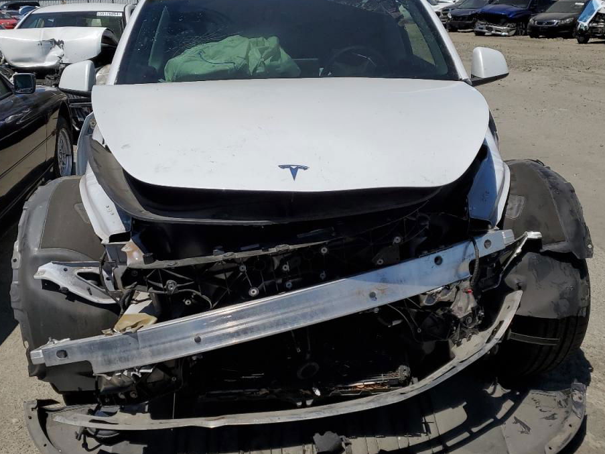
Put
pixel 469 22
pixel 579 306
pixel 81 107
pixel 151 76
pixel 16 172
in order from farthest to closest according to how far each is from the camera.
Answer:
1. pixel 469 22
2. pixel 81 107
3. pixel 16 172
4. pixel 151 76
5. pixel 579 306

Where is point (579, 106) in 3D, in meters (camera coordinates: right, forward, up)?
(4.47, 10.52, 1.95)

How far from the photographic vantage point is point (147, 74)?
3309mm

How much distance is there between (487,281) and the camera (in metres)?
2.41

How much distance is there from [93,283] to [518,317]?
167 centimetres

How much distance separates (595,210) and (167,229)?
462 centimetres

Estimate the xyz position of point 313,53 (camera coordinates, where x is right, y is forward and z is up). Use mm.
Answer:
(56, 3444, 947)

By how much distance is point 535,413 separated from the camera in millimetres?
2658

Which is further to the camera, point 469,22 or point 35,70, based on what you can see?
point 469,22

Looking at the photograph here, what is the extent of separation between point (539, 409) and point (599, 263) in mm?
2331

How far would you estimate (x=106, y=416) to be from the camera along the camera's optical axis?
2361mm

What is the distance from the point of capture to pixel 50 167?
5379 millimetres

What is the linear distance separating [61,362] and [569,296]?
76.0 inches

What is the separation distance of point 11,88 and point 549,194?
4.16 m

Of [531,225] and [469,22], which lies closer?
[531,225]

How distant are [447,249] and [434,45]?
1.72 metres

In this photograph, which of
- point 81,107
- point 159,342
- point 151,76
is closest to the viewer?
point 159,342

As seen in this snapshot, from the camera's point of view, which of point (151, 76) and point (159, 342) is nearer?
point (159, 342)

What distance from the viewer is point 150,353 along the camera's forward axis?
2.04 metres

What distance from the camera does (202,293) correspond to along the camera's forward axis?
2181 millimetres

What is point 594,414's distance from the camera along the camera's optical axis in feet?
9.75

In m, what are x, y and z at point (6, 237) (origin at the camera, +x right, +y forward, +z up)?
(-2.45, 5.05, -0.09)

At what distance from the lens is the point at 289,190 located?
207cm
